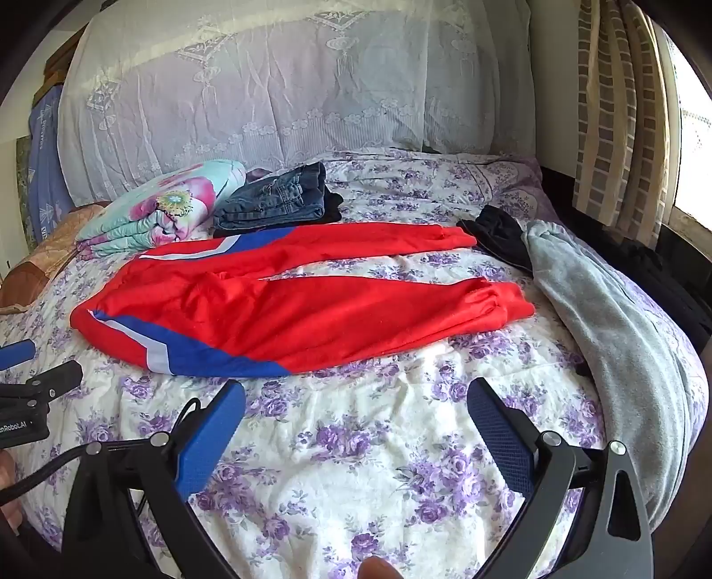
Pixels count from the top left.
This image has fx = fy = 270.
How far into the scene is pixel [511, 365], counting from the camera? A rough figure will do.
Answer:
24 cm.
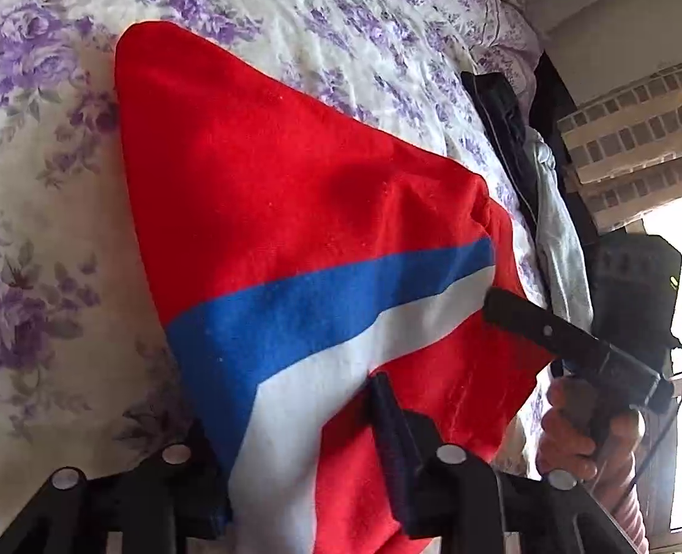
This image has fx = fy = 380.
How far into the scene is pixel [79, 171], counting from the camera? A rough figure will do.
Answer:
9 cm.
